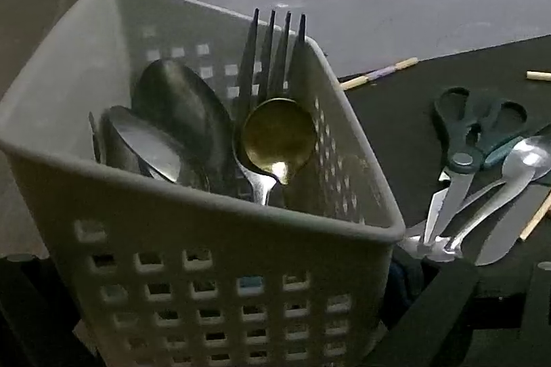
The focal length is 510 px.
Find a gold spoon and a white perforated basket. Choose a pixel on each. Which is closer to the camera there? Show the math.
Gold spoon: at (279, 131), depth ~ 18.9 cm
White perforated basket: at (178, 278), depth ~ 10.6 cm
Comparison: 10.6 < 18.9
Closer to the camera: white perforated basket
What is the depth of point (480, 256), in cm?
26.1
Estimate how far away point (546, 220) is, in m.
0.276
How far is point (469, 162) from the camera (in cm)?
32.5
